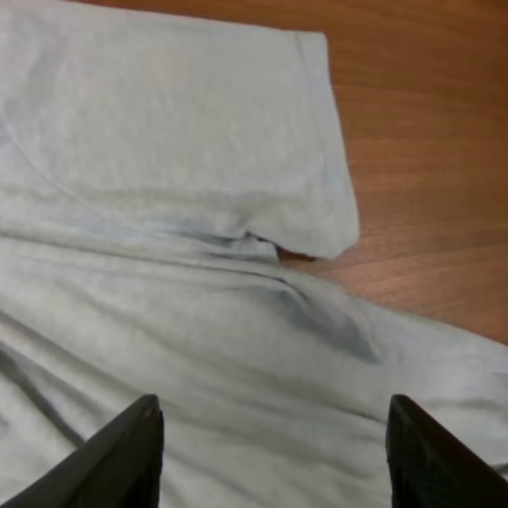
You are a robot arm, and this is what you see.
1. The cloth at (85,153), left of the hand or right of it?
left
2. Camera-to-cloth at (85,153) range? (in millimetres) Number only.
242
3. I'd like to know the vertical offset, gripper frame, from my fingers' line to the cloth at (85,153). (in millimetres) Number only. Positive means down.
-14
